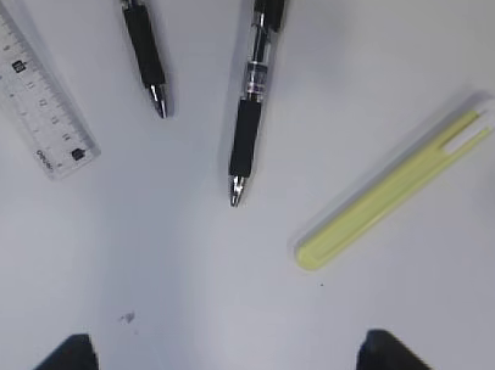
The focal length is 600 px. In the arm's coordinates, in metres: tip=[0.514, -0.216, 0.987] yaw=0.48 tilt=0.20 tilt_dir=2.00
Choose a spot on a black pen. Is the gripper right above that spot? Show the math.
Black pen: pixel (267, 27)
Going straight down, the gripper lands at: (213, 189)
Gap right in the picture ≈ 0.026 m
Gap up in the picture ≈ 0.081 m
Picture right, in the arm's axes = (cos(yaw), sin(yaw)) = (cos(0.48), sin(0.48)) = (0.887, 0.462)
Picture up, in the arm's axes = (-sin(yaw), cos(yaw)) = (-0.462, 0.887)
Move = gap right · picture right + gap up · picture up = 0.026 · (0.887, 0.462) + 0.081 · (-0.462, 0.887) = (-0.014, 0.084) m
Target = tip + move = (0.514, -0.216) + (-0.014, 0.084) = (0.500, -0.132) m
Distance to move = √((-0.014)² + 0.084²) = 0.085 m
Lined up (within 0.02 m)? 0.085 ≥ 0.02, so no
